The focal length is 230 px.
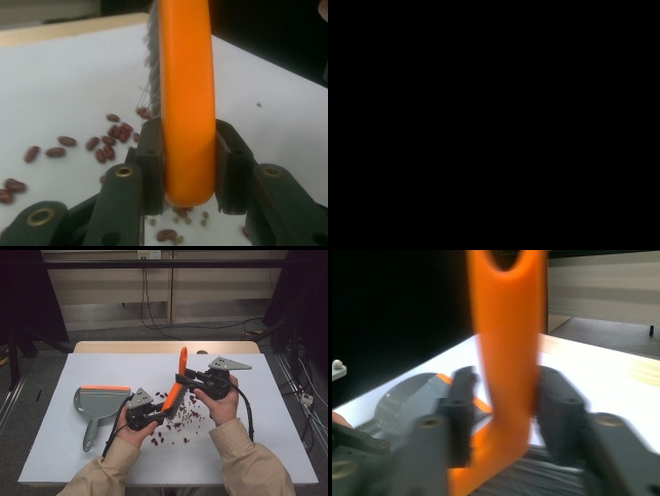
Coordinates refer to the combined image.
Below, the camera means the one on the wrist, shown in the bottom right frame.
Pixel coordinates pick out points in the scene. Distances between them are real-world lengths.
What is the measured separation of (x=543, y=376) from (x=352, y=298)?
693 millimetres

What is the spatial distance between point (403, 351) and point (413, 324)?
3.61 inches

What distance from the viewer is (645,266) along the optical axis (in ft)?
3.912

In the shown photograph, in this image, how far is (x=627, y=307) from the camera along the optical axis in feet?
4.390

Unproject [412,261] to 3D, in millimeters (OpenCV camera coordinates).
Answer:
(-255, -341, 687)

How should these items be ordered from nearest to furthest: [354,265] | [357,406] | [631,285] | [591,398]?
[591,398] < [357,406] < [354,265] < [631,285]

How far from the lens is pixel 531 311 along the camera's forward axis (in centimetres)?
8.2

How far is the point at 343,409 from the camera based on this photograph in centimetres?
44.5

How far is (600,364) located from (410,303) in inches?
22.68

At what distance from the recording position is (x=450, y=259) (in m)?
0.762

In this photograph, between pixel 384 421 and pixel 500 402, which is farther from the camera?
pixel 384 421

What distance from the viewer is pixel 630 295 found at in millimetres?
1298

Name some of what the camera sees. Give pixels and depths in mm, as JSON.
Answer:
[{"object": "handle", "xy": [509, 324], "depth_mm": 82}]

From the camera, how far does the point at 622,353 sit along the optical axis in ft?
1.486

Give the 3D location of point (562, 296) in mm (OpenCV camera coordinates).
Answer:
(456, -529, 1614)

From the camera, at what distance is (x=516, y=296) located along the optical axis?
3.12 inches

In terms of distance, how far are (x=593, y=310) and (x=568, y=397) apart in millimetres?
1591

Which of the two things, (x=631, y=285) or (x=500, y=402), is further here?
(x=631, y=285)
